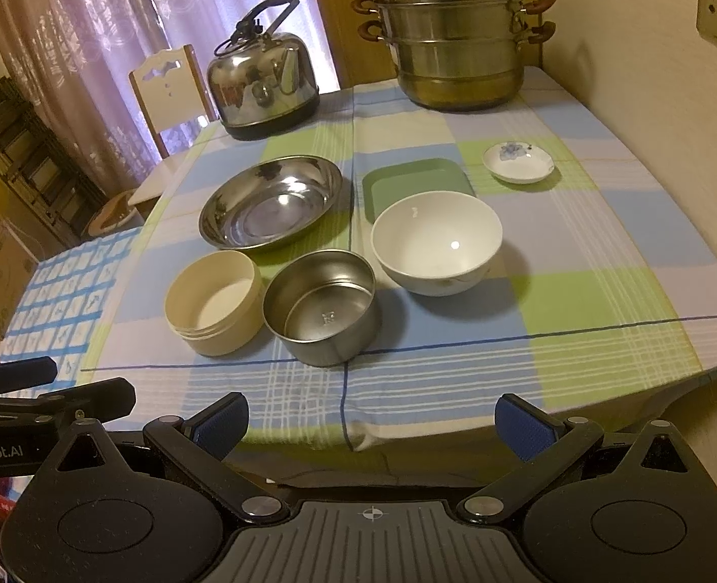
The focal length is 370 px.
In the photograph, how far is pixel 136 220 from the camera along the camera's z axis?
1.67m

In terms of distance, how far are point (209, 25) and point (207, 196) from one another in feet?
4.24

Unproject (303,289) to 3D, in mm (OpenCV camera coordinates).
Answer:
(-58, -3, 402)

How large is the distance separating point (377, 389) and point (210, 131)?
2.587 ft

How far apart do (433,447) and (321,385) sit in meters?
0.11

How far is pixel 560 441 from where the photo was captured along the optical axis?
2.91 inches

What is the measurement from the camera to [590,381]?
0.904 feet

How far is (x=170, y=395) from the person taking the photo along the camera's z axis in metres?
0.36

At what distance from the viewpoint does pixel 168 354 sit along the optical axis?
401 mm

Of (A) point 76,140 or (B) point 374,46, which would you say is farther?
(A) point 76,140

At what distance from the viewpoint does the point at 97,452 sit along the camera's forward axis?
0.211 feet

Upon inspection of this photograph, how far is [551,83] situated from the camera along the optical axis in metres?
0.66

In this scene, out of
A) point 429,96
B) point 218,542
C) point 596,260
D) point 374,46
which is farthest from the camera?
point 374,46

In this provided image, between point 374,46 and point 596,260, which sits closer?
point 596,260

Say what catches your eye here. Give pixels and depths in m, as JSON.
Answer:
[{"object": "white bowl", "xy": [437, 241], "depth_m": 0.376}, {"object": "steel kettle", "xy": [264, 94], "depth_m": 0.647}, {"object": "wide steel plate", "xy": [271, 201], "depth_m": 0.537}, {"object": "stacked steamer pot", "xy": [454, 41], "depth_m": 0.512}, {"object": "cream bowl", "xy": [213, 301], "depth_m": 0.438}, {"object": "small white flowered saucer", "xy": [518, 162], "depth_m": 0.471}]

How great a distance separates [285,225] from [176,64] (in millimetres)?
1470

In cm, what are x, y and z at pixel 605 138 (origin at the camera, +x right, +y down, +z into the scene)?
(40.7, -26.0, 49.6)

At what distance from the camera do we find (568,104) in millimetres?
587
